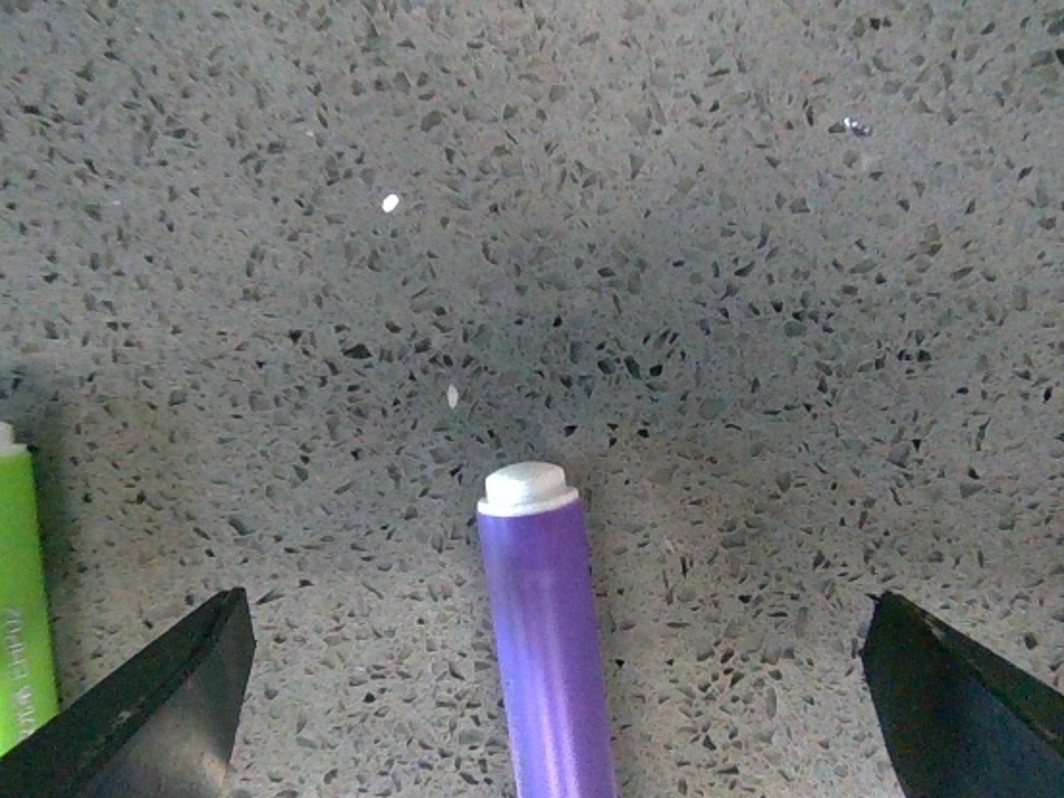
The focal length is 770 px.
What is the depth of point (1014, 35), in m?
0.108
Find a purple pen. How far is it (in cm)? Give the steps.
Pixel: (531, 517)
Endpoints: (503, 695), (601, 683)
Span in the image = √((601 − 503)² + (695 − 683)²) = 99 px
Physical span ≈ 1.5 cm
Distance from the camera = focal length × physical span ÷ span in the image = 770 × 1.5 ÷ 99 = 11.7 cm
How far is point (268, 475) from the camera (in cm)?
12.0
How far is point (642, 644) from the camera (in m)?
0.119
